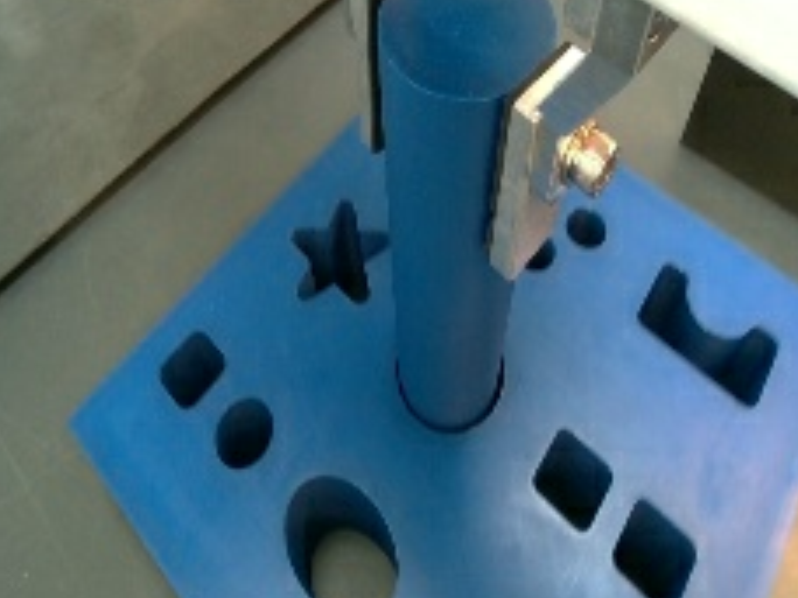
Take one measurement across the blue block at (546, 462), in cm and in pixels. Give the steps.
Real span ≈ 27.3 cm
Edge pixels: (88, 399), (796, 497)
Span in pixels = √((796 - 88)² + (497 - 399)²) = 715 px
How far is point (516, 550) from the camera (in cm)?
19.1
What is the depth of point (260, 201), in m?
0.336
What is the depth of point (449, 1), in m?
0.128
